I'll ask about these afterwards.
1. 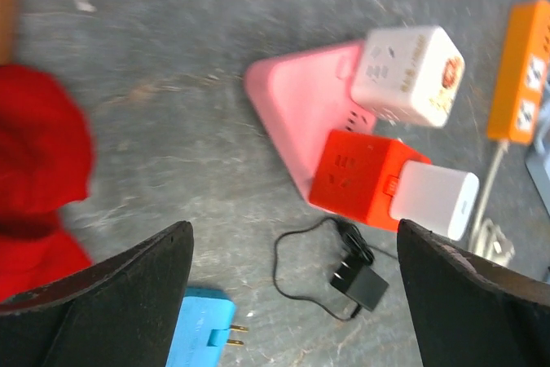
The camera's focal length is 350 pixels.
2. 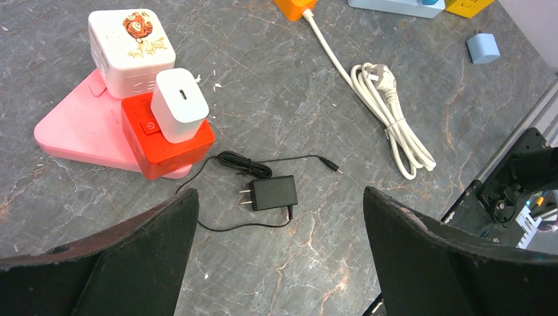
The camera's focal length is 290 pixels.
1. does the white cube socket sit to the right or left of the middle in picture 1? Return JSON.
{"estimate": "right"}
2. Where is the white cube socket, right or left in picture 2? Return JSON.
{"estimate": "left"}
